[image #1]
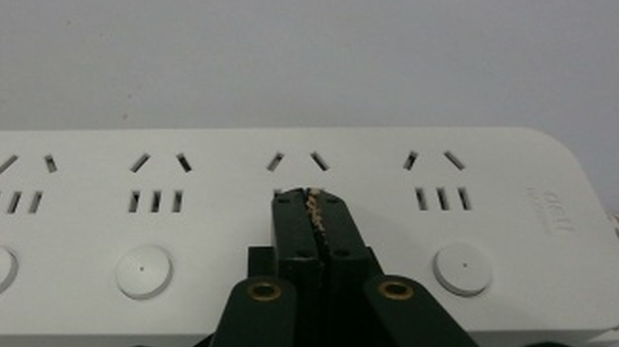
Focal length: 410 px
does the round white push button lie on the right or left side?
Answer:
right
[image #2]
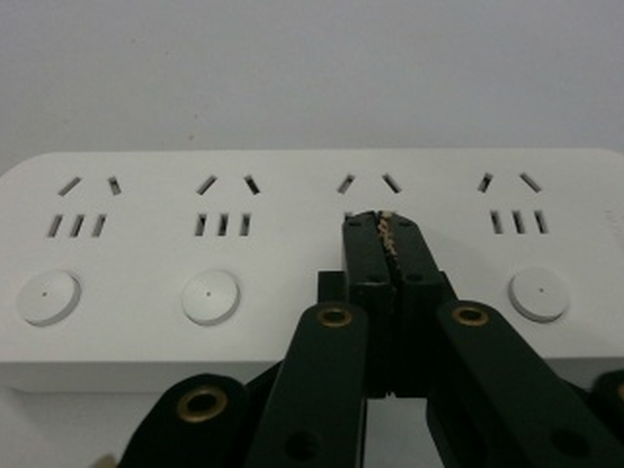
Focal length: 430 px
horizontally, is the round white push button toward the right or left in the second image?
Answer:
right
